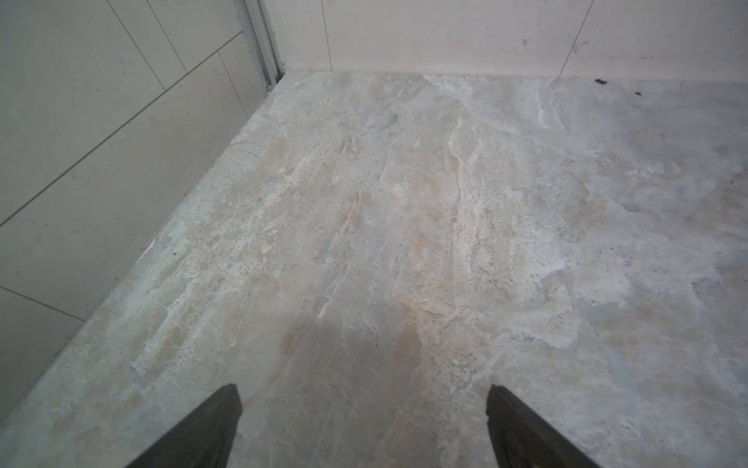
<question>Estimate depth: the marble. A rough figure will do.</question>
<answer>0.19 m.</answer>
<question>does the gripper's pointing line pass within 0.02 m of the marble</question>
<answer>No.</answer>
